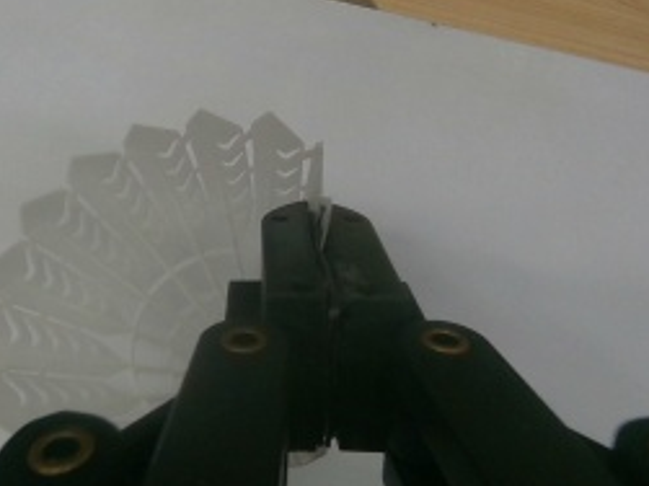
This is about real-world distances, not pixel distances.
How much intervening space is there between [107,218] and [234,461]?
129mm

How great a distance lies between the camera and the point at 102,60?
0.226 metres

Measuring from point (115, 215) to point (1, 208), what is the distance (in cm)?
5.8

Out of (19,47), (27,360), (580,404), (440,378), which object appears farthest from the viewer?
(19,47)

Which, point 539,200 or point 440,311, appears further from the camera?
point 539,200

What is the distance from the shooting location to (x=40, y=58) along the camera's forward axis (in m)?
0.222

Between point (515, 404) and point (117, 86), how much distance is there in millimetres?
206

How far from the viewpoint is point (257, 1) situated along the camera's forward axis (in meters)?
0.252

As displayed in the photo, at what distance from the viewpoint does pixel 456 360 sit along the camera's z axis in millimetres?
73

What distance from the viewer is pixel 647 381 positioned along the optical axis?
0.199 m

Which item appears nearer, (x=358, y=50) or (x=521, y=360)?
(x=521, y=360)

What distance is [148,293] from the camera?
0.534 feet

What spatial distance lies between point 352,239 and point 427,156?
0.135 metres

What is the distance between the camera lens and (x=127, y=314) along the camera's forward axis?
160 millimetres

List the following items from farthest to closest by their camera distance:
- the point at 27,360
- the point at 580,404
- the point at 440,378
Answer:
the point at 580,404, the point at 27,360, the point at 440,378

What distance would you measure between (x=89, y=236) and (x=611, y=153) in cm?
20.2

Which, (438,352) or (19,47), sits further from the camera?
(19,47)

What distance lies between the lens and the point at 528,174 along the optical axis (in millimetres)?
228

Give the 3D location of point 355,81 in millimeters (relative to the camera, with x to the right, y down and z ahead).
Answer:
(12, -68, 238)

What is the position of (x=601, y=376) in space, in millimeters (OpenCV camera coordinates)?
(89, 43, 197)

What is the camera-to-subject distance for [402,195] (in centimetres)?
21.7

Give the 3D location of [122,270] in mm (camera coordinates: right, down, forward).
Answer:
(-61, 8, 163)

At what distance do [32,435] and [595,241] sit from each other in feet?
0.683
